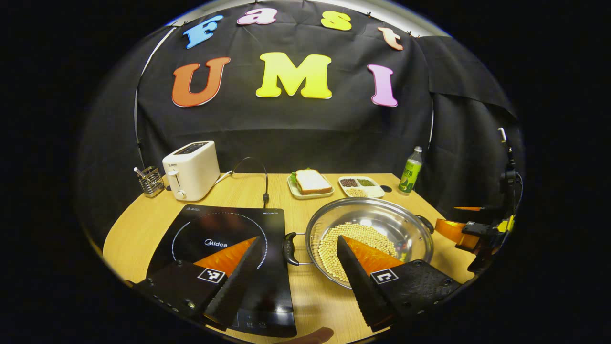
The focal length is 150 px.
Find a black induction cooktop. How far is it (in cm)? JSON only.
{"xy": [206, 228], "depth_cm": 25.1}
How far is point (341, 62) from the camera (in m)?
0.529
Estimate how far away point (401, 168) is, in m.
0.809
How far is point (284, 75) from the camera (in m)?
0.539
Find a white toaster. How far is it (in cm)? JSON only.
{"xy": [192, 164], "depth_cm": 34.5}
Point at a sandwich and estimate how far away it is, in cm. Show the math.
Pixel: (312, 184)
Edge pixels: (294, 182), (326, 180)
Span in pixels = sqrt((326 - 294)**2 + (182 - 180)**2) = 32 px
True span ~ 11.0 cm
Depth = focal length * true span / span in pixels = 150 * 11.0 / 32 = 51.6 cm
